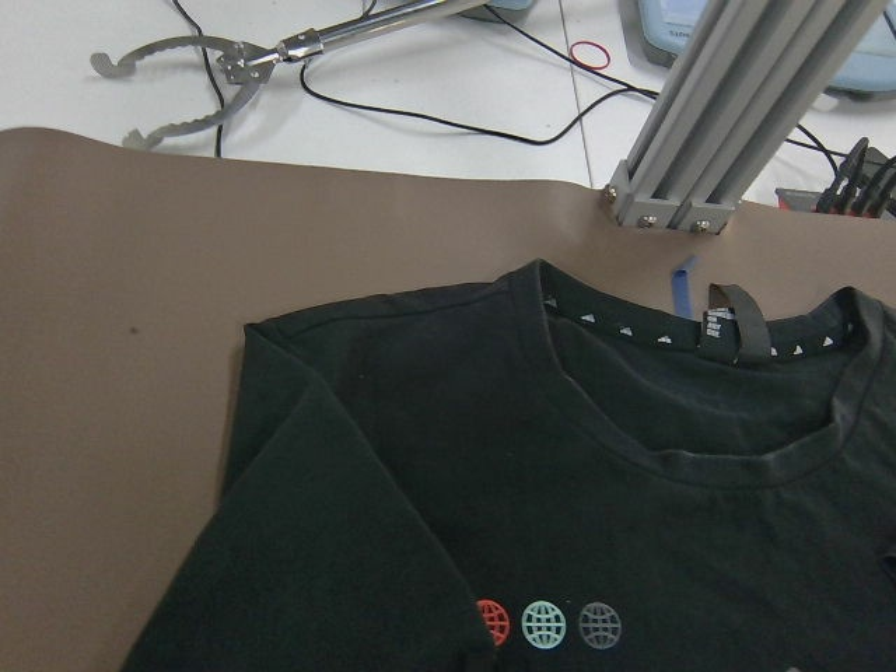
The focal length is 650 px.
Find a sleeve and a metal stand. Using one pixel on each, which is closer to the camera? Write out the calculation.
Sleeve: at (315, 573), depth ~ 25.2 cm
Metal stand: at (758, 62), depth ~ 28.5 cm
Compare the depths: 25.2 < 28.5
Answer: sleeve
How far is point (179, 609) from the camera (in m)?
0.238
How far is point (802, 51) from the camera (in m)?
0.282
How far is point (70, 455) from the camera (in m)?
0.270
